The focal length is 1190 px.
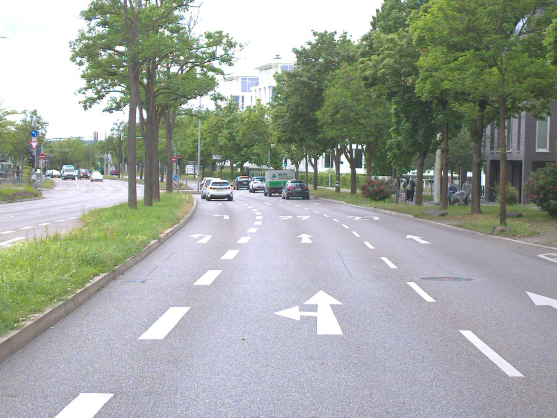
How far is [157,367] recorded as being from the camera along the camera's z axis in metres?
10.1

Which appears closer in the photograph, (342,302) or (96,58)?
(342,302)

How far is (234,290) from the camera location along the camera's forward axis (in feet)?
56.2

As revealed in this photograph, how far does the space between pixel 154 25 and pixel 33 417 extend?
38981 mm

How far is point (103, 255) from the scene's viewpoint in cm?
1866

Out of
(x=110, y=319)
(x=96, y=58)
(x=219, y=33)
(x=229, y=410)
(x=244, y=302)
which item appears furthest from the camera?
(x=219, y=33)

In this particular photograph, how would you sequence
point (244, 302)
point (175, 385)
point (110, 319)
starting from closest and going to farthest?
1. point (175, 385)
2. point (110, 319)
3. point (244, 302)

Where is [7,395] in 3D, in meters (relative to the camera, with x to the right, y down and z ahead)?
(-2.00, 1.37, 8.81)

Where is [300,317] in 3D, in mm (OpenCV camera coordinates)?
(253, 1248, 13844)

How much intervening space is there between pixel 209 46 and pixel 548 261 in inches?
1182

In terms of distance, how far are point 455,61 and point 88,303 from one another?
1218 inches

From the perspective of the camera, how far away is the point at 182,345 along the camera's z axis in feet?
37.1

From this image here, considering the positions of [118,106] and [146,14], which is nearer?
[146,14]

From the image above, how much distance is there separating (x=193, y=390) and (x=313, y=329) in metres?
3.86

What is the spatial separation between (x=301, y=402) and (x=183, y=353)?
2.64 m

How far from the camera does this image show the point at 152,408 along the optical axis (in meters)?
8.22

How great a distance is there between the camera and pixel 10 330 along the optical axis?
11.0 meters

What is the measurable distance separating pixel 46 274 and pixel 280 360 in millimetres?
5401

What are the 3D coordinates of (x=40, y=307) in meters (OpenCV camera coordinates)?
(-2.55, 1.04, 12.72)

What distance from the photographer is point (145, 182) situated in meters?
45.2

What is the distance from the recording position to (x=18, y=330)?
36.7 ft

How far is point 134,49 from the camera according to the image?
5452cm

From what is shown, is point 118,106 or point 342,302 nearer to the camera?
point 342,302
